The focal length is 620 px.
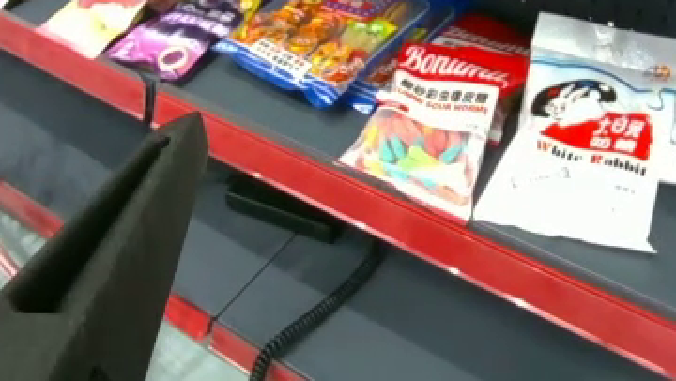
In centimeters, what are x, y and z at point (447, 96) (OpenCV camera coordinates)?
(10.2, -8.5, 55.4)

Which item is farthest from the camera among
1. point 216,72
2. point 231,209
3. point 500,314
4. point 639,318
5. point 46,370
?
point 231,209

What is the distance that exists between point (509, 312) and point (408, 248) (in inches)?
16.69

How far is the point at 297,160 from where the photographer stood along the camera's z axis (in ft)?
1.917

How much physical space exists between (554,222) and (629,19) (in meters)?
0.273

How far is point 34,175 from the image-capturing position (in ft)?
3.879

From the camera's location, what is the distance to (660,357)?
453mm

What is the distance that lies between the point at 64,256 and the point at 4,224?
1271 mm

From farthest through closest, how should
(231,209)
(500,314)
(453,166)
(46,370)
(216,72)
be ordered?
(231,209) > (500,314) > (216,72) > (453,166) > (46,370)

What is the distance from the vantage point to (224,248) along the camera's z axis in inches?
40.75

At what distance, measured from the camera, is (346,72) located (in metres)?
0.605

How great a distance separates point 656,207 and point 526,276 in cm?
12.5

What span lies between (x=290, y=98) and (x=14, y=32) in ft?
1.302

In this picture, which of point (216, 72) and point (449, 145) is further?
point (216, 72)

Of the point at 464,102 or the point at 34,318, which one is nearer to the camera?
the point at 34,318

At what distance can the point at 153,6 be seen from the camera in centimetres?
75.2

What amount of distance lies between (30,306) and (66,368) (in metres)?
0.012

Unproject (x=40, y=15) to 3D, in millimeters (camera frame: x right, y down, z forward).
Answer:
(-361, -215, 787)

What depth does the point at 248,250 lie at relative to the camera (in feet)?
3.367

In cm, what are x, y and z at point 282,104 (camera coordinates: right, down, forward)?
(-5.2, -8.6, 62.5)

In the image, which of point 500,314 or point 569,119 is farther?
point 500,314

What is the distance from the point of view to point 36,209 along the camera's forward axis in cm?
114.7

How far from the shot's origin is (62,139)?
4.045 ft
